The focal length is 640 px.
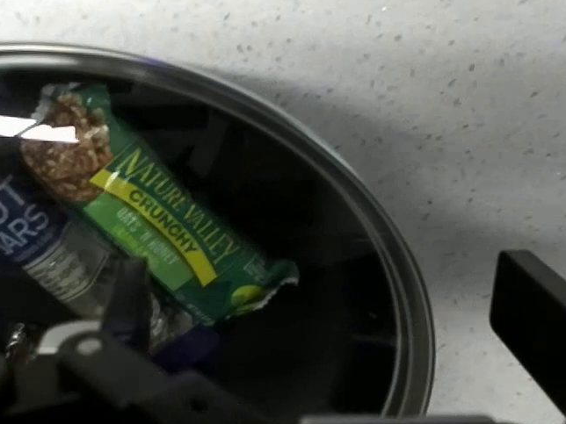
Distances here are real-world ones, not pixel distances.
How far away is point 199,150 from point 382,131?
80 mm

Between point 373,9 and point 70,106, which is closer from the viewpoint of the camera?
point 70,106

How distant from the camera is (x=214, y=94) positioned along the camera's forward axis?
0.199 metres

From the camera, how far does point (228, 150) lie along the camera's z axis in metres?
0.264

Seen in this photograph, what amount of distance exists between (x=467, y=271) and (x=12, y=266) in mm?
213

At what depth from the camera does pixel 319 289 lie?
30.0 centimetres

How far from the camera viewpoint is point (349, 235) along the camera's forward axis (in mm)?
285

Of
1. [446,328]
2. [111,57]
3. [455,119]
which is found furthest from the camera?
[446,328]

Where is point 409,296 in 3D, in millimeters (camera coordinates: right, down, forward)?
(45, 30, 238)

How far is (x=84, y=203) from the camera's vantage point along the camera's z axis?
0.244m

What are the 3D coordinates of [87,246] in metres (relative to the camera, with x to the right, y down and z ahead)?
(-0.083, 0.015, 0.263)

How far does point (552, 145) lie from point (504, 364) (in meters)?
0.121

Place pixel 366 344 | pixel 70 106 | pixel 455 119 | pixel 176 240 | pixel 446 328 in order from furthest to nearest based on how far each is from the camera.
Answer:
pixel 446 328 → pixel 366 344 → pixel 455 119 → pixel 176 240 → pixel 70 106

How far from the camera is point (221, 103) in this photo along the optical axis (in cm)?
20.1

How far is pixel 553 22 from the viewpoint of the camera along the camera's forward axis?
0.273 meters

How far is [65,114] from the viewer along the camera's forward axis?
0.772 feet

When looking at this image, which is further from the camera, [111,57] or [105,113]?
[105,113]

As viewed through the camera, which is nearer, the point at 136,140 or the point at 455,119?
the point at 136,140

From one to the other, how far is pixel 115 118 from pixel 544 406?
28.0 cm

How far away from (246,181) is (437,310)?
4.87 inches

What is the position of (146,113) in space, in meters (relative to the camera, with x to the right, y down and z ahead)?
(-0.055, -0.039, 0.251)

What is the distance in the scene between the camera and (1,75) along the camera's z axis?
227 mm
